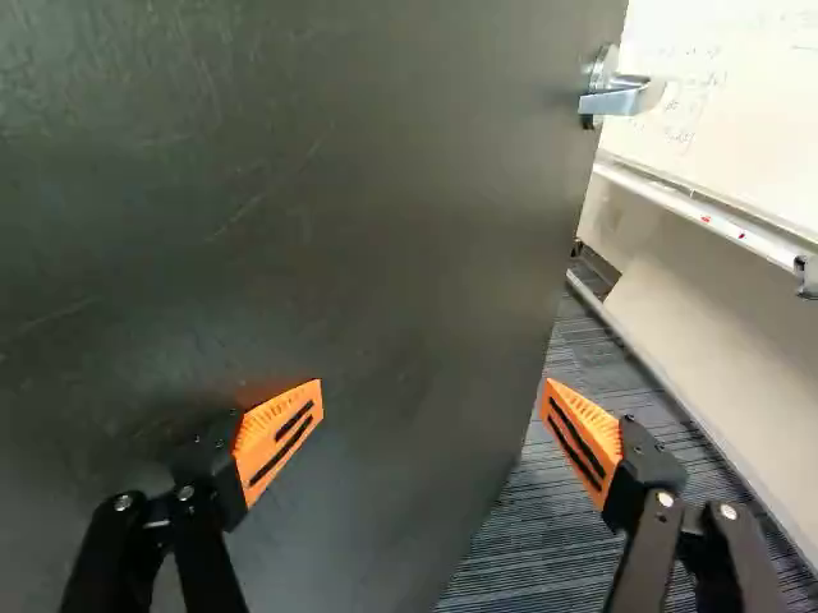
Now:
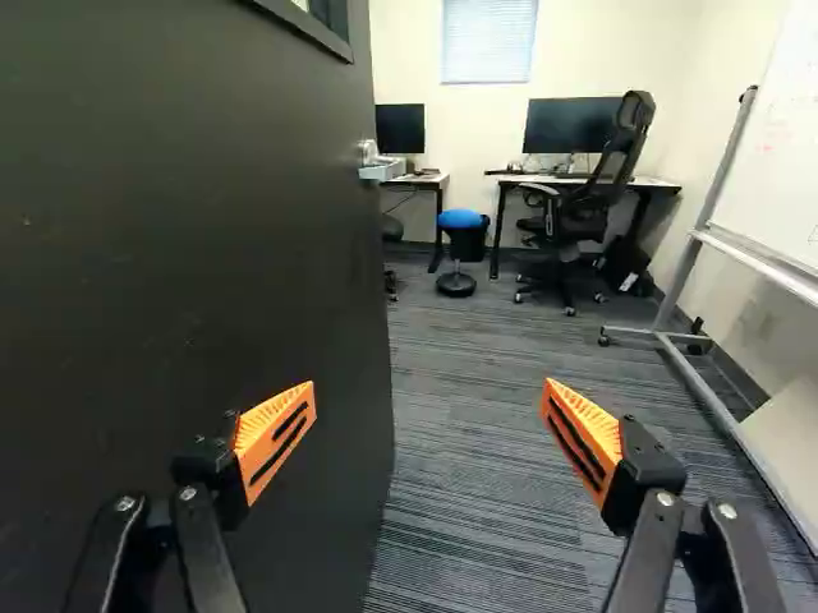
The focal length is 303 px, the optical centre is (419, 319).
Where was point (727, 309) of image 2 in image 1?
[588, 212]
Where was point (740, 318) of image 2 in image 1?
[597, 217]
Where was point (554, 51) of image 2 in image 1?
out of view
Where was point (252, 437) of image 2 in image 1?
on the gripper
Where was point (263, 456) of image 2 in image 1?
on the gripper
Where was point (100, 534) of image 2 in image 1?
on the gripper
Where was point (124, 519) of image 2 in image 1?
on the gripper
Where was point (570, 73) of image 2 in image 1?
out of view
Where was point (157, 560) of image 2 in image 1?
on the gripper
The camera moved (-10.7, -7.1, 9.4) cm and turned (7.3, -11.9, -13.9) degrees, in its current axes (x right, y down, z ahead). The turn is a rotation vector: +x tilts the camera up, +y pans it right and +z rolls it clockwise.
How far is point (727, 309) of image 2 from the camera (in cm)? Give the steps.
Same point in image 1: (588, 212)
Lens distortion: too large to triangulate
Estimated depth ≈ 152.3 cm
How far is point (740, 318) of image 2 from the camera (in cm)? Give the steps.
Same point in image 1: (597, 217)
Lens distortion: too large to triangulate
Estimated depth ≈ 143.7 cm
